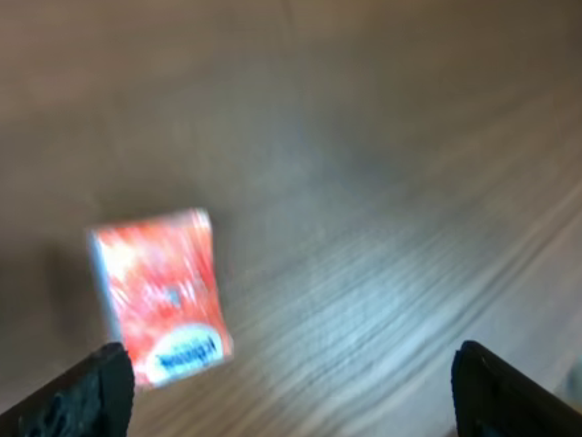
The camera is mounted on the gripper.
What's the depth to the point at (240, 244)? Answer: roughly 251 millimeters
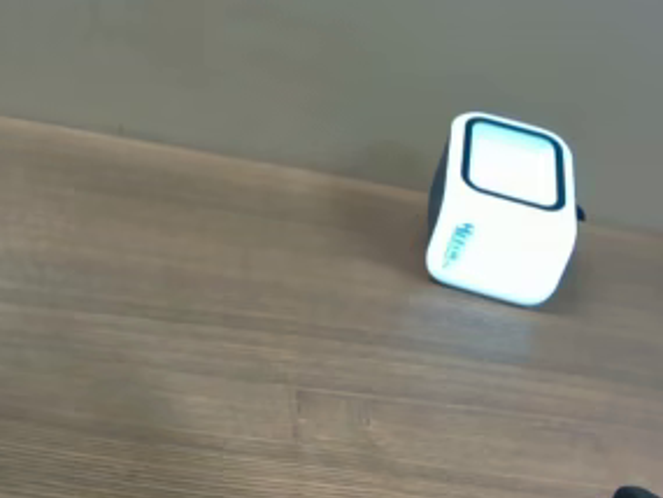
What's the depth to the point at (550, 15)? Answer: roughly 598 millimeters
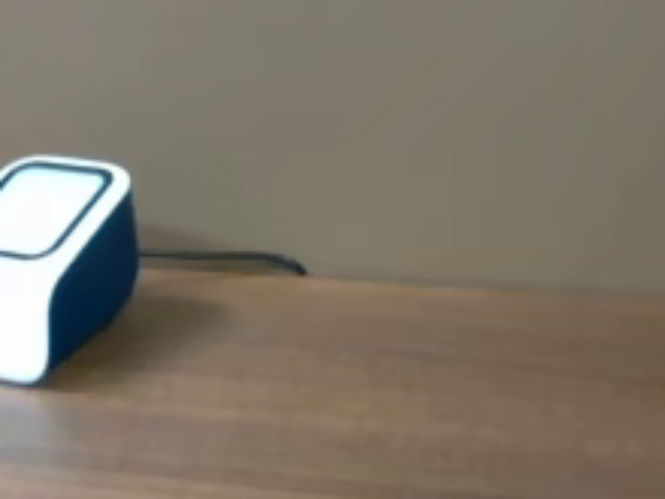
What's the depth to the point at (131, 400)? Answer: roughly 503 millimeters
